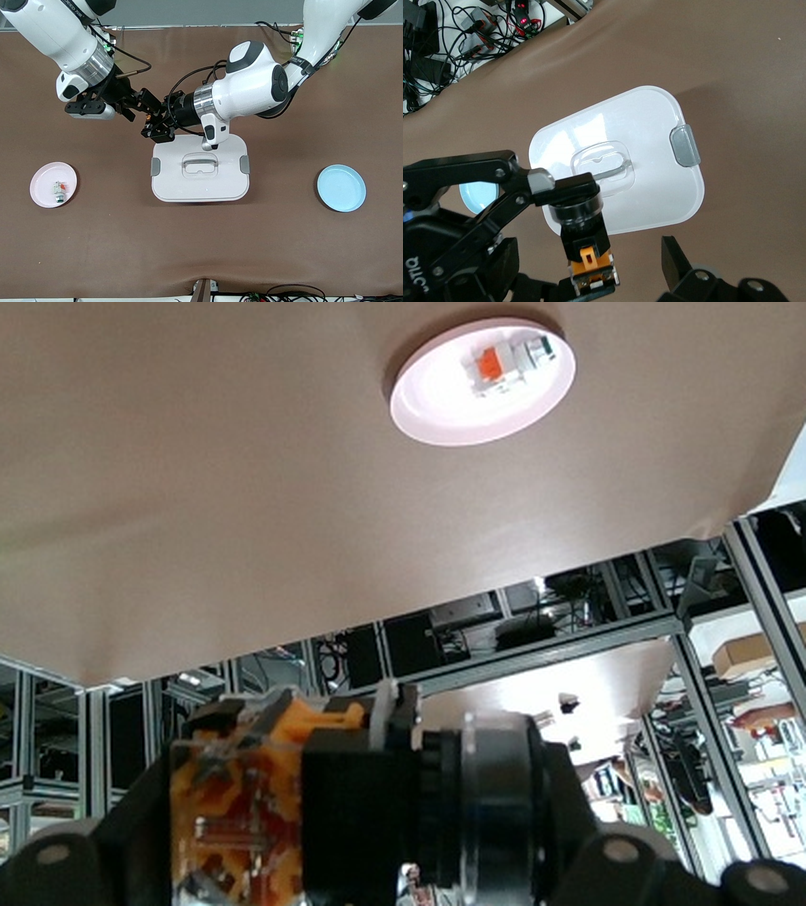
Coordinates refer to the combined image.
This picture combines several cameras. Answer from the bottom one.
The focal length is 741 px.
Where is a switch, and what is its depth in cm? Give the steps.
Location: (513, 363)
Edge pixels: (471, 378), (555, 352)
Size in pixels = sqrt((555 - 471)^2 + (378 - 352)^2) = 88 px
True size ≈ 8.0 cm
Distance = focal length * true size / size in pixels = 741 * 8.0 / 88 = 67.4 cm
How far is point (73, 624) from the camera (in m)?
1.04
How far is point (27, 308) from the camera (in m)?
0.53
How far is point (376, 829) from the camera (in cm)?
12.7
